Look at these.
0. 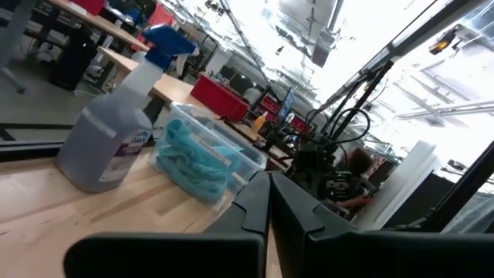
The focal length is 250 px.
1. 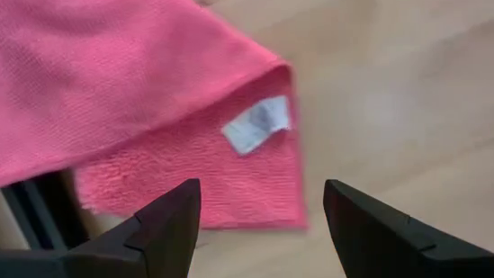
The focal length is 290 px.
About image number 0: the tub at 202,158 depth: 2 ft
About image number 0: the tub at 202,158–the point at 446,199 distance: 2 ft
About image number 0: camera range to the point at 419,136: 16 ft
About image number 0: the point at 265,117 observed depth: 9 ft
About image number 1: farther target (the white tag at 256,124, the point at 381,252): the white tag at 256,124
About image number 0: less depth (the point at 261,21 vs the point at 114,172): the point at 114,172
